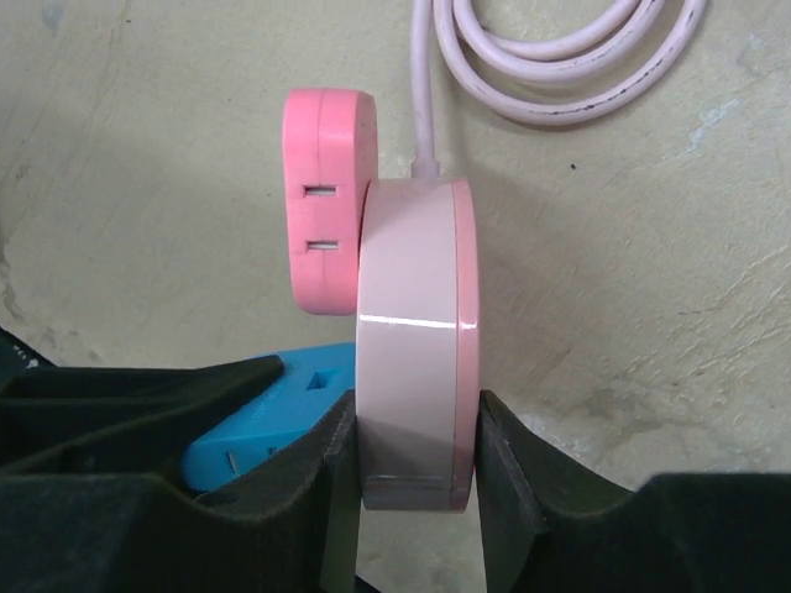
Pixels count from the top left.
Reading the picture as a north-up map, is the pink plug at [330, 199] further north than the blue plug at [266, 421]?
Yes.

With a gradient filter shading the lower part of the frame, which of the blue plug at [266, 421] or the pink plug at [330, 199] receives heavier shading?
The blue plug.

